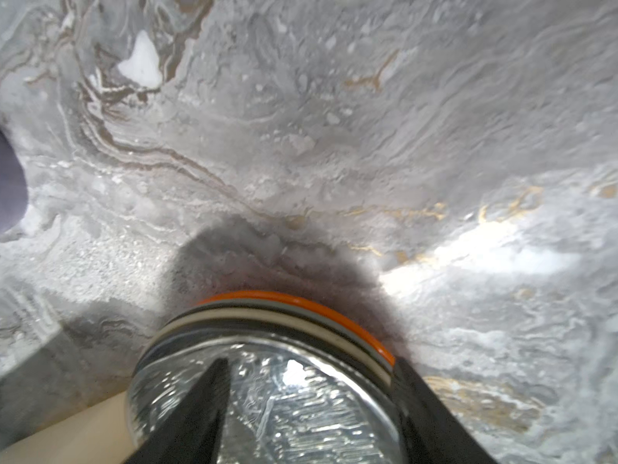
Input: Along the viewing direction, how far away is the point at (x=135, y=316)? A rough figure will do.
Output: 18 cm
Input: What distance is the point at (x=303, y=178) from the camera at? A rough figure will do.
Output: 11 cm
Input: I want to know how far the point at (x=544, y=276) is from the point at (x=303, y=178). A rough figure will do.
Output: 11 cm
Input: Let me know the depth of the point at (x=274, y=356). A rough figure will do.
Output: 11 cm
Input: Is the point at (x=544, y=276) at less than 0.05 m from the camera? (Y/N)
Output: N
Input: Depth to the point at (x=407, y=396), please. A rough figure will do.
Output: 8 cm
